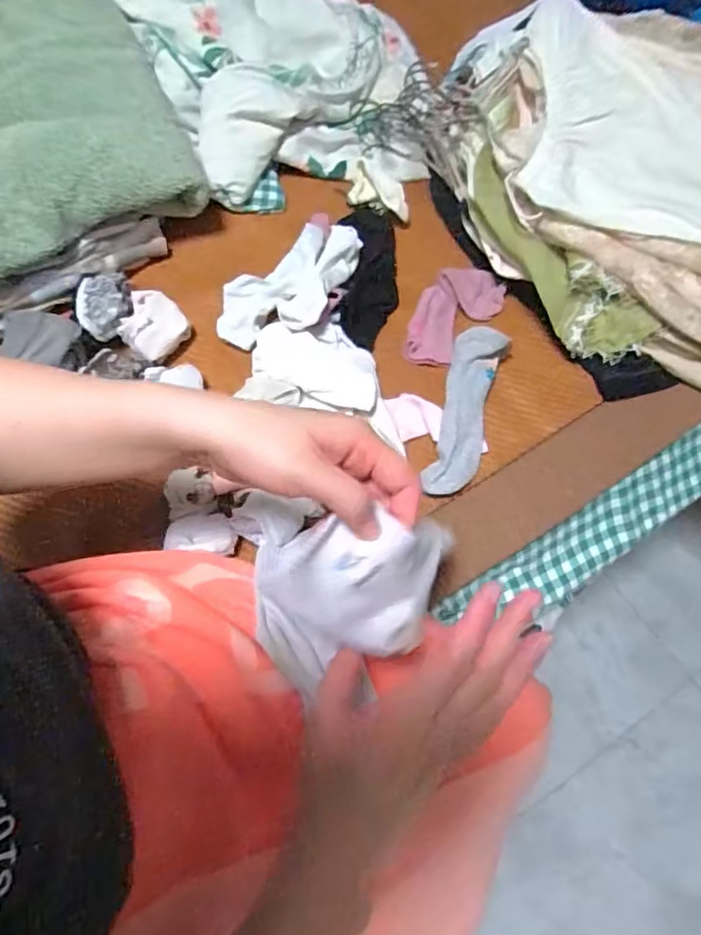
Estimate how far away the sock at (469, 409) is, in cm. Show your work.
Edge pixels: (488, 326), (444, 497)
Actual span: about 18.5 cm
Apparent span = sqrt((488 - 444)^2 + (497 - 326)^2) = 177 px
Focal length: about 540 px
Distance = focal length * actual span / apparent span = 540 * 18.5 / 177 = 56.4 cm
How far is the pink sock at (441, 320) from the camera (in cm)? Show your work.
Edge pixels: (407, 359), (492, 275)
Actual span: about 14.0 cm
Apparent span = sqrt((492 - 407)^2 + (359 - 275)^2) = 120 px
Distance = focal length * actual span / apparent span = 540 * 14.0 / 120 = 63.0 cm
